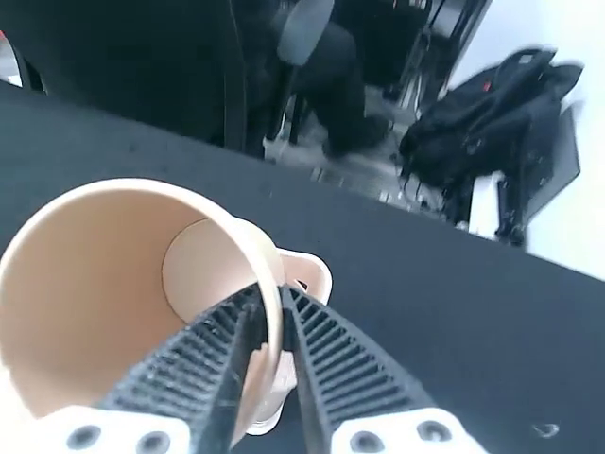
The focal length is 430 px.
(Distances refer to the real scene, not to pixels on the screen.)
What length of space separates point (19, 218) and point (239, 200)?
0.205 meters

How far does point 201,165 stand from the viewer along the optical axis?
0.456 metres

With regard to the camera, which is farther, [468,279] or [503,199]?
[503,199]

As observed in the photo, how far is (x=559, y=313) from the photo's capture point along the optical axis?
0.407m

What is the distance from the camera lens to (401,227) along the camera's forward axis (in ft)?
1.443

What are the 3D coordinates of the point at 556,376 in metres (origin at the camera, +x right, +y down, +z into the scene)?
(0.226, 0.135, 0.374)

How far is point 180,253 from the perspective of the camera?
0.189 metres

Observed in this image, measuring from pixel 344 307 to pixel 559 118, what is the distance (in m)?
0.987

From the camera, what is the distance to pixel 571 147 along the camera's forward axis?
101.5 cm

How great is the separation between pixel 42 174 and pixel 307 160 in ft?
3.572

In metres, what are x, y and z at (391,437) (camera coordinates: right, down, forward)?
(0.017, 0.038, 0.075)

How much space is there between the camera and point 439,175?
134.7 centimetres

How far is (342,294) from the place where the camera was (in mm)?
394

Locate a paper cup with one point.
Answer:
(104, 284)

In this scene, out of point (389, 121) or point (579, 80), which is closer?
point (579, 80)

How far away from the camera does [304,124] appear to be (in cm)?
155.4

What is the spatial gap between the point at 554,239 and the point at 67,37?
1.021 m
